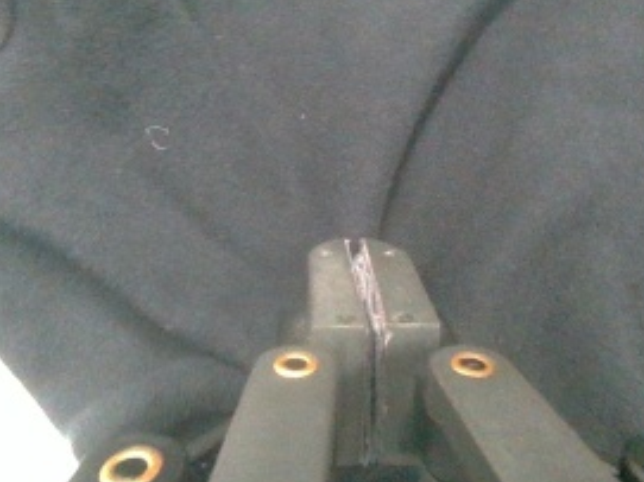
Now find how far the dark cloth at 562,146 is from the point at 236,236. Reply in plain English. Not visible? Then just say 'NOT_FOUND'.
The actual distance between the point at 236,236 and the dark cloth at 562,146 is close to 96 mm.
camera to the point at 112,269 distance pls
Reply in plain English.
The depth of the point at 112,269 is 121 mm.
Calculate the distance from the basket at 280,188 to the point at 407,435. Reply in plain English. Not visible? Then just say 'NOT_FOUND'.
NOT_FOUND
